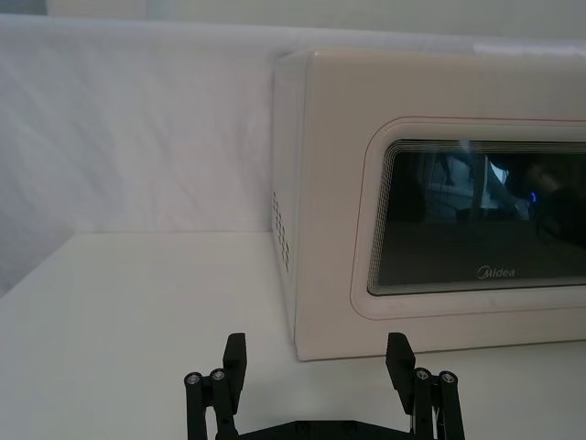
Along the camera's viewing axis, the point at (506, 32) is 62.1 centimeters out.
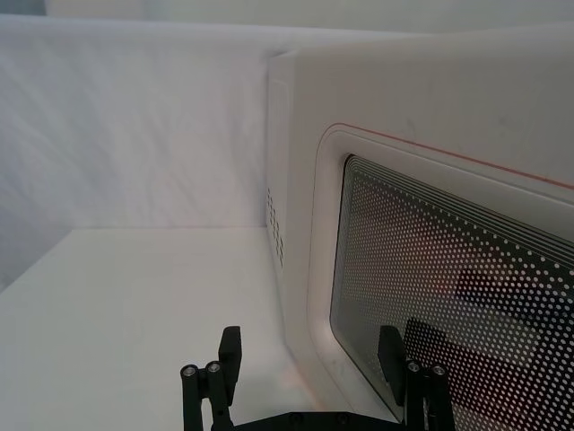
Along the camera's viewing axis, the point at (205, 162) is 52.4 centimeters out.
